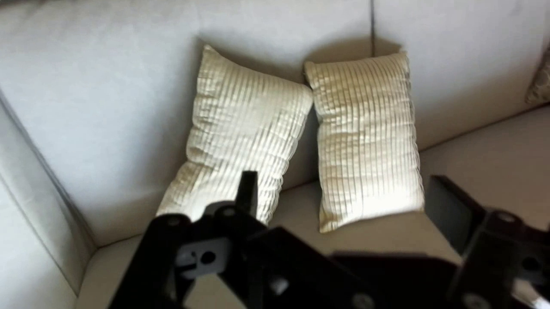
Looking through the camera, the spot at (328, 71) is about 76.6 centimeters away.
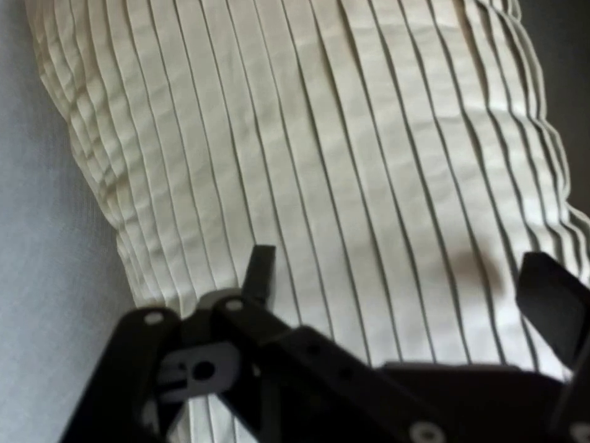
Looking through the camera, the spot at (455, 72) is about 20.0 centimeters away.
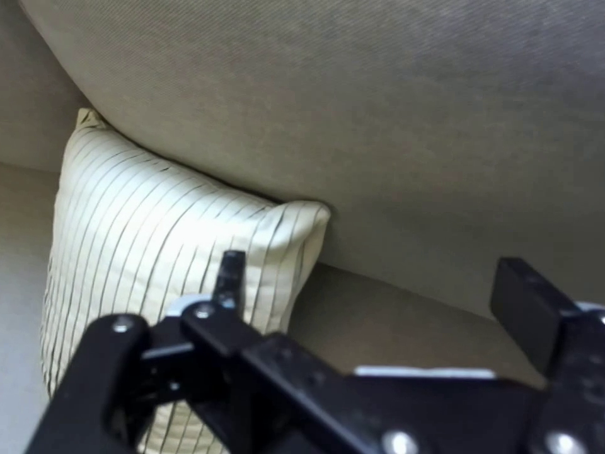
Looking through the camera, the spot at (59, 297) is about 38.7 centimeters away.
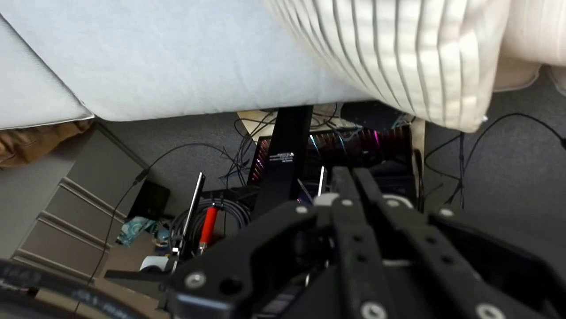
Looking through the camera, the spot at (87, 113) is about 75.0 centimeters away.
